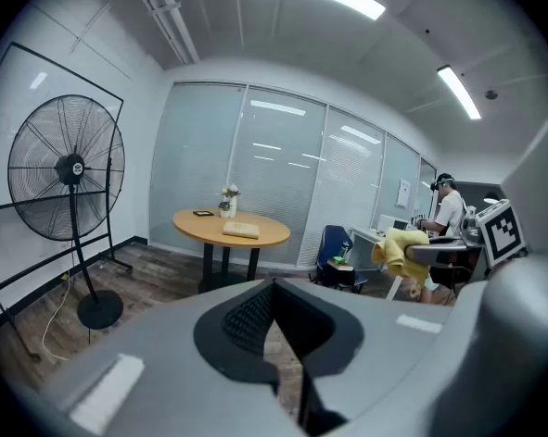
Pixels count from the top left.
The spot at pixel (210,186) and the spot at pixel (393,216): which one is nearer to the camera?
spot at pixel (210,186)
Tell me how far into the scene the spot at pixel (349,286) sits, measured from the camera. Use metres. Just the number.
1.09
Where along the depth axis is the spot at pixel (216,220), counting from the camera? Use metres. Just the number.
1.08
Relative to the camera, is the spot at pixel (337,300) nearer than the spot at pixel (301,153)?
Yes.
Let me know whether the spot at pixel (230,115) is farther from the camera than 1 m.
Yes.
